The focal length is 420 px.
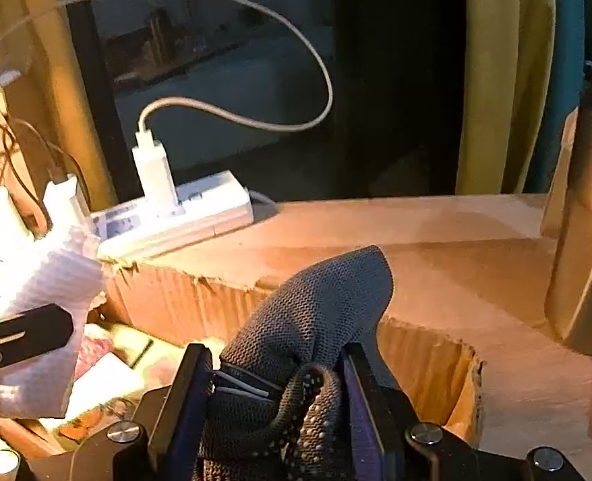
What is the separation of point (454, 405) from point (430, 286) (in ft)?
0.41

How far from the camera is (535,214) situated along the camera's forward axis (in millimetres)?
349

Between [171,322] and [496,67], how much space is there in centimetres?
70.0

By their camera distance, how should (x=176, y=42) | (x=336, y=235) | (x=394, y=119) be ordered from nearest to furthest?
1. (x=336, y=235)
2. (x=176, y=42)
3. (x=394, y=119)

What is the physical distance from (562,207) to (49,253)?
0.948 feet

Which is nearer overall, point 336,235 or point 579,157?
point 579,157

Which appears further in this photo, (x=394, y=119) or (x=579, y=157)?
(x=394, y=119)

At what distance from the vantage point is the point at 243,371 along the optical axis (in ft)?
0.36

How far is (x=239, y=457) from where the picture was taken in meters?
0.10

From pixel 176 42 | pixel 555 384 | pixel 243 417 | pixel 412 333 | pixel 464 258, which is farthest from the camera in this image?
pixel 176 42

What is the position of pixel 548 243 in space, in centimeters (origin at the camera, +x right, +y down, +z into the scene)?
(21.8, 0.2, 31.1)

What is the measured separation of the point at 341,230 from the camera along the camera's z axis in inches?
14.36

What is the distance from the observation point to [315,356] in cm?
11.3

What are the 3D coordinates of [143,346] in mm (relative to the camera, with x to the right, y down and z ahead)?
(-103, 72, 263)

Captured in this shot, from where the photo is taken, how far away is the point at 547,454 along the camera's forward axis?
2.59 inches

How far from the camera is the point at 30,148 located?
0.38 metres

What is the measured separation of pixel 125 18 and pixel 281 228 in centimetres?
47.7

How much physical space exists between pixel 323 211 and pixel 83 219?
0.22 meters

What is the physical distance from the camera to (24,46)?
1.211 feet

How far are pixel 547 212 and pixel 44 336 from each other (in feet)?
1.00

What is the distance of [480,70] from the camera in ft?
2.16

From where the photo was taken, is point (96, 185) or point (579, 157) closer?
point (579, 157)

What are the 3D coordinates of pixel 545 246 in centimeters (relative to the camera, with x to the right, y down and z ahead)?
(21.4, 0.5, 31.0)
